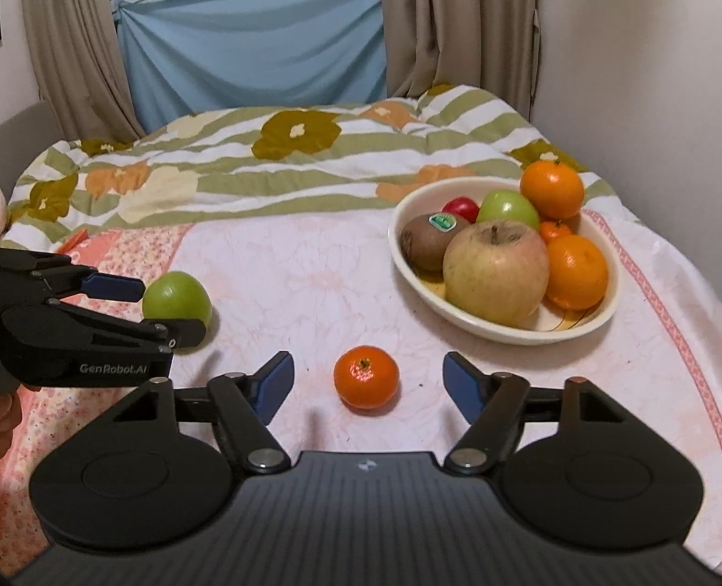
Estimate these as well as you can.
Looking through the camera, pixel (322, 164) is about 30.5 in away.
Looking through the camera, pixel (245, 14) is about 39.2 in away.
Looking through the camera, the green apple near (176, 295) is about 8.3 in away.
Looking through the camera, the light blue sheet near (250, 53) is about 44.1 in away.
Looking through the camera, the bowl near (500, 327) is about 7.5 in away.
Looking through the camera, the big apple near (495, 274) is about 7.3 in away.
